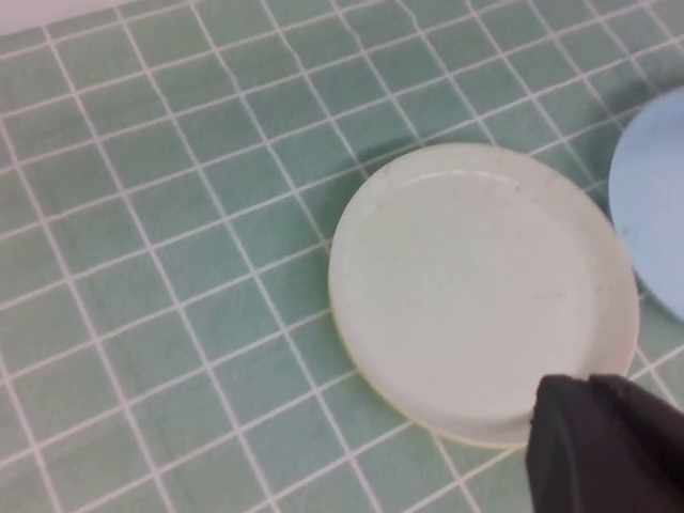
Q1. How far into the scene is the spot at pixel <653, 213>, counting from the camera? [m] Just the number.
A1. 0.443

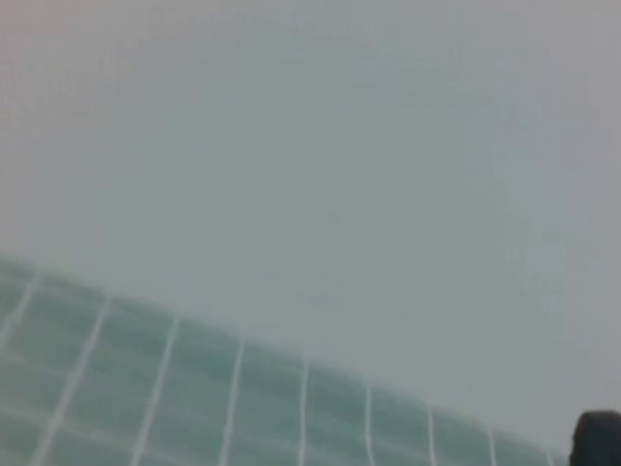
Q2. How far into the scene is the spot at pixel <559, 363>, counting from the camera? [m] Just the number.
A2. 0.605

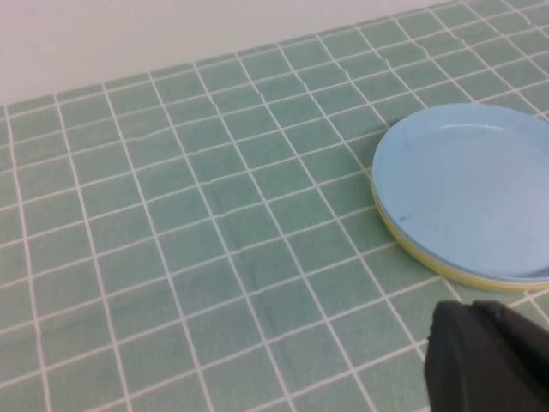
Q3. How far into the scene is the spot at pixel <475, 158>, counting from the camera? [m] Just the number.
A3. 0.466

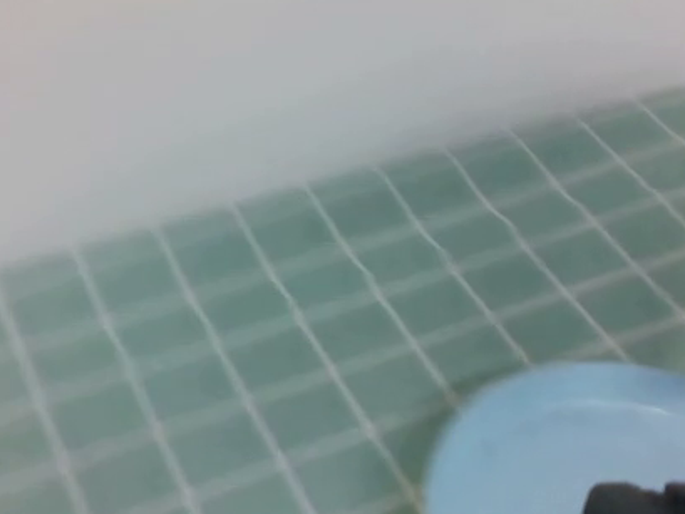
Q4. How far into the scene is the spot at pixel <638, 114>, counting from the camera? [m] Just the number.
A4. 0.695

